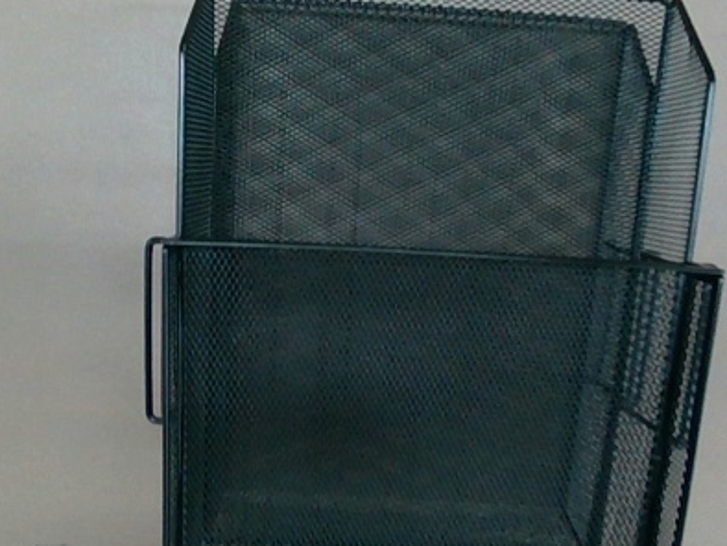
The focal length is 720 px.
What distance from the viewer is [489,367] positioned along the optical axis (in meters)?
0.474

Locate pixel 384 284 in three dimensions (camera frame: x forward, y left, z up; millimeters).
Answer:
(463, -13, -8)

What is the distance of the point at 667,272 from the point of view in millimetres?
354

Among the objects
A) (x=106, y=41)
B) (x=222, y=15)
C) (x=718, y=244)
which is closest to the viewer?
(x=222, y=15)

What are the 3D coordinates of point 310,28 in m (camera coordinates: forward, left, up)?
(0.441, 0.032, 0.149)

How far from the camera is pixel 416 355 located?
0.471 metres

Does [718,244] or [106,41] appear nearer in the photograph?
[106,41]

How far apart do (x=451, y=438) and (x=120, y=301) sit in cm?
23.8

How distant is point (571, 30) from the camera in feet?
1.472

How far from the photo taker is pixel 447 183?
0.458 meters

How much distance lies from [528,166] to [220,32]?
8.04 inches

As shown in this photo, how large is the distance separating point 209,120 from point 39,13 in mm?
157

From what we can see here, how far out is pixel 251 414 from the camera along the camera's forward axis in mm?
473

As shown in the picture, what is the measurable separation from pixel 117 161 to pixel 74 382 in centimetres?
15.0

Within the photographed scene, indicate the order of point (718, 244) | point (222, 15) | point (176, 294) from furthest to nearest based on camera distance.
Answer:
point (718, 244) → point (222, 15) → point (176, 294)

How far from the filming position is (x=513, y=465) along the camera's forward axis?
485 millimetres

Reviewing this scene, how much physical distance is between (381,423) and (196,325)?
0.183m

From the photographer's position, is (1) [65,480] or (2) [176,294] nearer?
(2) [176,294]

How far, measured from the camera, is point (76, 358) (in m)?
0.466

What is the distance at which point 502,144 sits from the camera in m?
0.457

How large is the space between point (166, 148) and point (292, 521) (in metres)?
0.257

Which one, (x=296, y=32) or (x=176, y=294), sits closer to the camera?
(x=176, y=294)

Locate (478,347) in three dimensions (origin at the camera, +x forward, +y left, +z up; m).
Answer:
(0.472, -0.075, -0.050)
